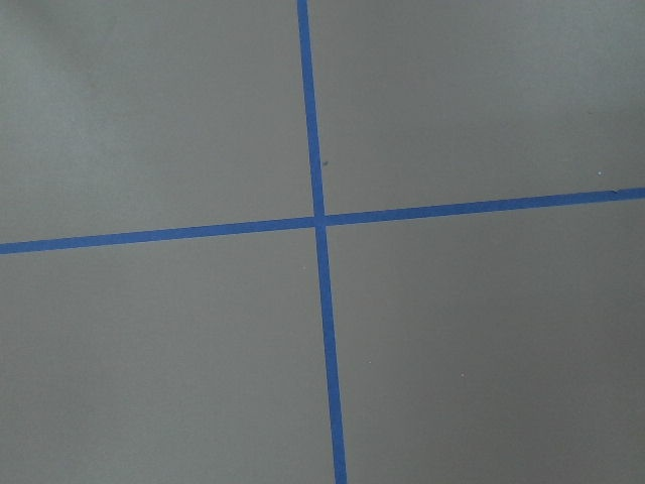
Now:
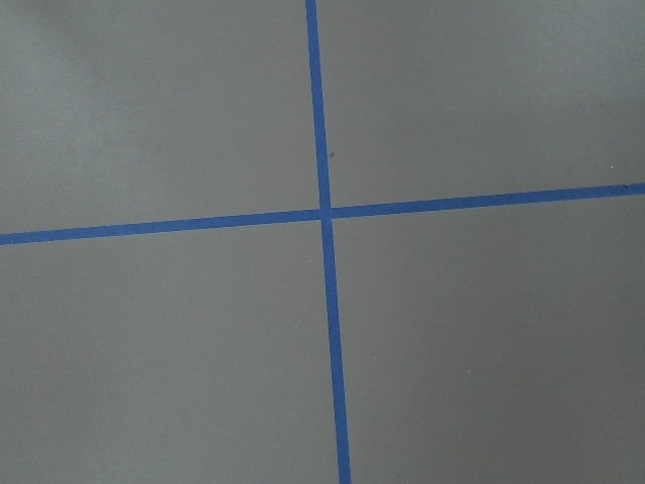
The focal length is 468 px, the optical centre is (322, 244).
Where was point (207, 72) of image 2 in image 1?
[202, 83]
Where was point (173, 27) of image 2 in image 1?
[169, 39]
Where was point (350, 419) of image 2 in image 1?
[345, 424]
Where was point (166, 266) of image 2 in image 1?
[163, 274]
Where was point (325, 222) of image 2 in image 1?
[319, 229]
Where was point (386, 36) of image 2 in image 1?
[377, 47]
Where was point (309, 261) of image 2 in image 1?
[304, 268]
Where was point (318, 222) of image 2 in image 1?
[313, 229]
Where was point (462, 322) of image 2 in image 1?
[454, 326]
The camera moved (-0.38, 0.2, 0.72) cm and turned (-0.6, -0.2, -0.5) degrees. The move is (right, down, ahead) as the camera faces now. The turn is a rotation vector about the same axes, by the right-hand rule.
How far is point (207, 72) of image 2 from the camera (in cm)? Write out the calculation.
Match in image 1: (202, 83)
Lens distortion: small
Without the rotation = (202, 83) rotated by (0.6, 0.2, 0.5) degrees = (205, 77)
Disparity in y = 77 − 72 = 5 px, too small to triangulate
Estimated depth ≈ 45.0 cm
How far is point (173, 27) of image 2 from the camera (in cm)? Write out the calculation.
Match in image 1: (169, 39)
Lens distortion: small
Without the rotation = (169, 39) rotated by (0.6, 0.2, 0.5) degrees = (172, 32)
Disparity in y = 32 − 27 = 5 px, too small to triangulate
Estimated depth ≈ 45.9 cm
